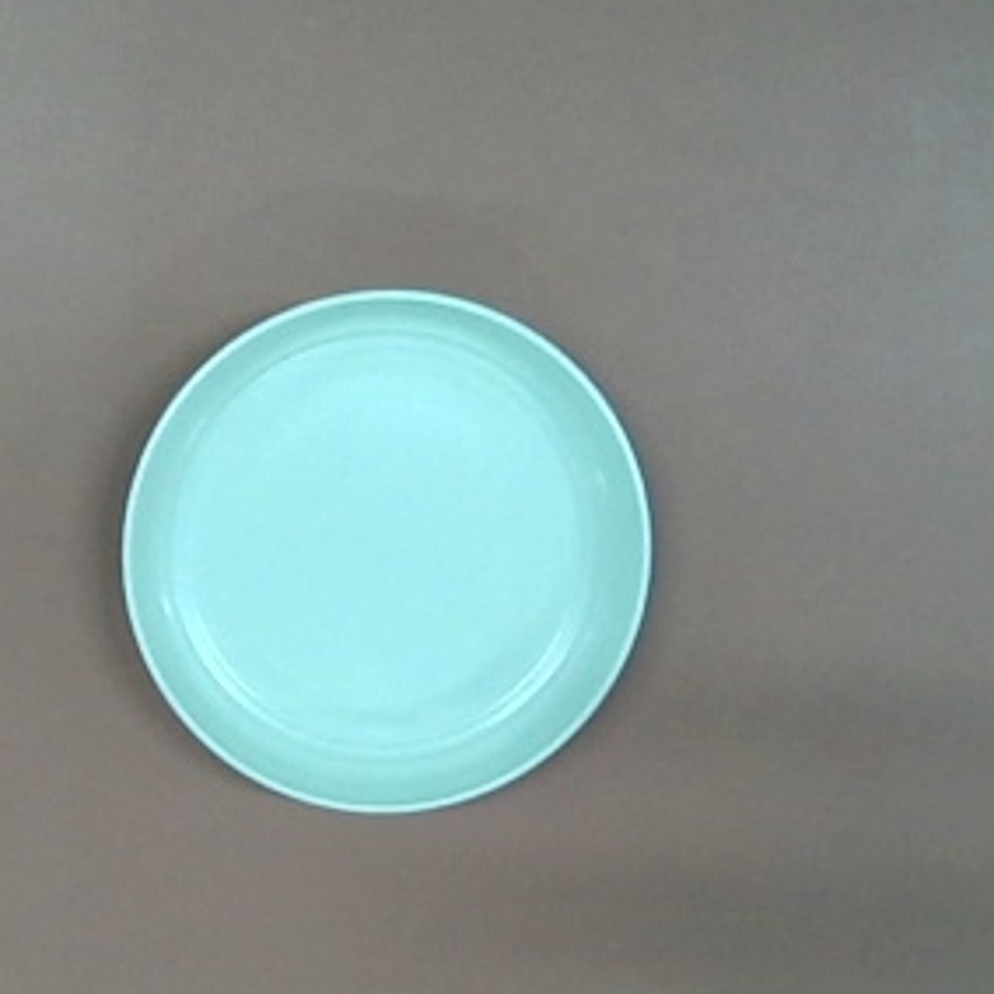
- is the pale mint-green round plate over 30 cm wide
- No.
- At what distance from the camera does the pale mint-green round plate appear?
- 53 cm.
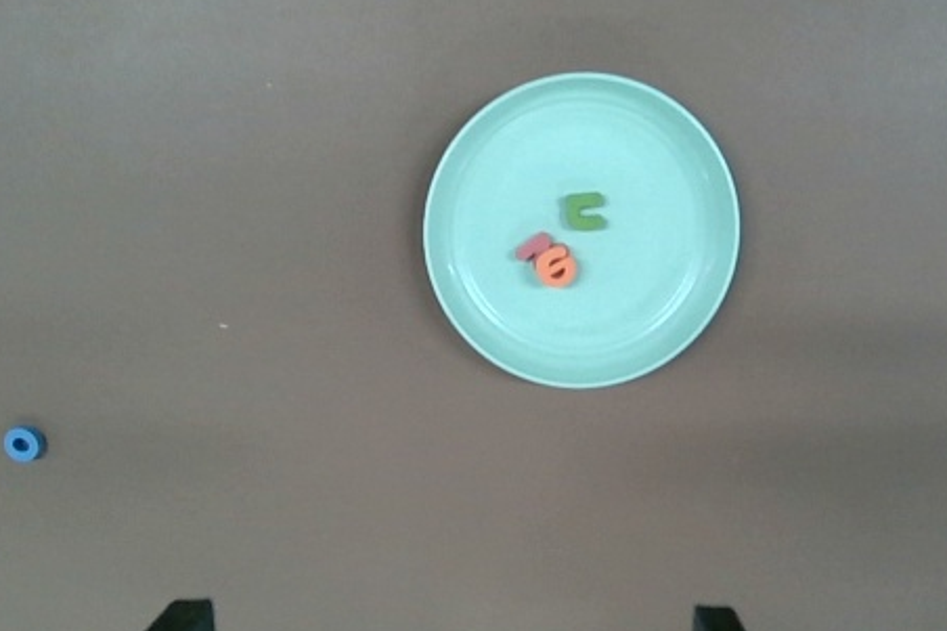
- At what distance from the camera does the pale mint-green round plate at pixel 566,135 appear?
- 51 cm.
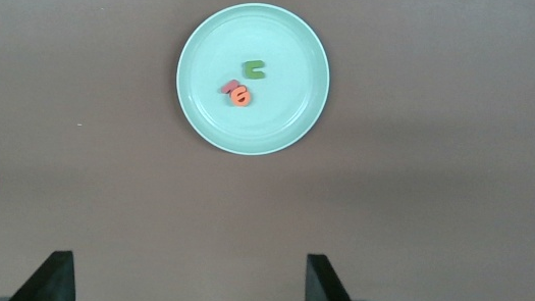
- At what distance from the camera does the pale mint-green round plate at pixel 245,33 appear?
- 52 cm.
